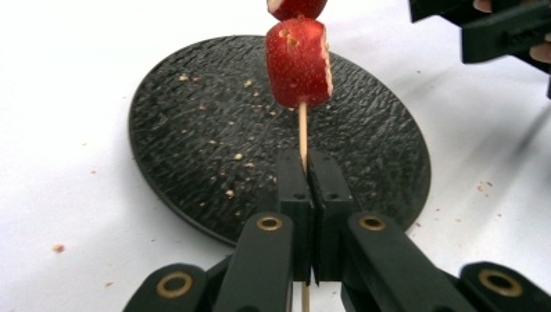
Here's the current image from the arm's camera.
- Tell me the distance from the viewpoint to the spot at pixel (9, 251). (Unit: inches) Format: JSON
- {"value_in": 5.6}
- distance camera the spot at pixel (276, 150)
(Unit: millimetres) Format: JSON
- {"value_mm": 208}
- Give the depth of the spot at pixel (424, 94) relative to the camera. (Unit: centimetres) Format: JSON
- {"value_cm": 31.2}
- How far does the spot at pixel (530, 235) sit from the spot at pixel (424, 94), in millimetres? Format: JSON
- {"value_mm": 156}
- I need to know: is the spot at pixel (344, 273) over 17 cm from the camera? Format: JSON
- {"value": false}
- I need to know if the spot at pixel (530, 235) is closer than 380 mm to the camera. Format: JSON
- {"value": true}
